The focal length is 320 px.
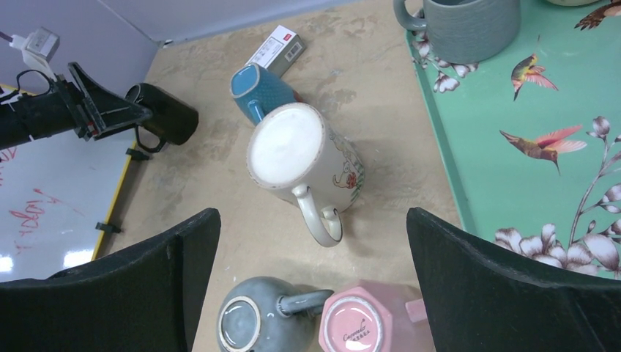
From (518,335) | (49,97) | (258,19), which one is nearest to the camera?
(518,335)

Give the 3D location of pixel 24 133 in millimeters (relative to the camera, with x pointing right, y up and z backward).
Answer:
(-382, 63, -411)

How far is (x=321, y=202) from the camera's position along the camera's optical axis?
1.158ft

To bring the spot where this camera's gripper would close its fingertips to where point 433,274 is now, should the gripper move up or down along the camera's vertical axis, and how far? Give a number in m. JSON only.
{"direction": "down", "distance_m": 0.019}

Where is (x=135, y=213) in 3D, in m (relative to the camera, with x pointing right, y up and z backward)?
(-0.348, -0.061, -0.609)

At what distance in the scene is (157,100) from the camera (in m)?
0.557

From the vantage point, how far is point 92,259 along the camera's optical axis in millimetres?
588

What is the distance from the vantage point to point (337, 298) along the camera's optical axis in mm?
251

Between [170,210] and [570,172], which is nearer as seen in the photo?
[570,172]

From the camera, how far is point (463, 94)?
1.214 ft

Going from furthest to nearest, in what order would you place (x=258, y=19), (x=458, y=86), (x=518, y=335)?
(x=258, y=19)
(x=458, y=86)
(x=518, y=335)

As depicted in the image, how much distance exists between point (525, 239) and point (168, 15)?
2.655ft

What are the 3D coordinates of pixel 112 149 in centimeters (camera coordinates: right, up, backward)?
(-39.8, 6.1, -61.4)

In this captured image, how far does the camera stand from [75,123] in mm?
444

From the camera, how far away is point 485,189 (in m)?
0.323

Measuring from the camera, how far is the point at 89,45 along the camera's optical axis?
0.713 m

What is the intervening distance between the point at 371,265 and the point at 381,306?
123 millimetres

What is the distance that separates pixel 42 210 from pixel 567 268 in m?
0.774

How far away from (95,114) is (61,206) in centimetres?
24.6

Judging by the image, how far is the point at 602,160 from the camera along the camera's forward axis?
28.5cm

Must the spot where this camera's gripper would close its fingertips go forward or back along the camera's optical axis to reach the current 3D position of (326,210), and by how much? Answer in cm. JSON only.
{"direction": "forward", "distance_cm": 21.8}

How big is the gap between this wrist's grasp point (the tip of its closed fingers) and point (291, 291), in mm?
210

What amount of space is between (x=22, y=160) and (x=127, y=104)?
0.266m

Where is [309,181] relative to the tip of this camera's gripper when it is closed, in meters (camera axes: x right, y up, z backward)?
(-0.005, 0.015, -0.167)

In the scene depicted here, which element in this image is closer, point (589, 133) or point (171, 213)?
point (589, 133)

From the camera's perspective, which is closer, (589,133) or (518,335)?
(518,335)

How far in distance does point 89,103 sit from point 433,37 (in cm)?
47.2
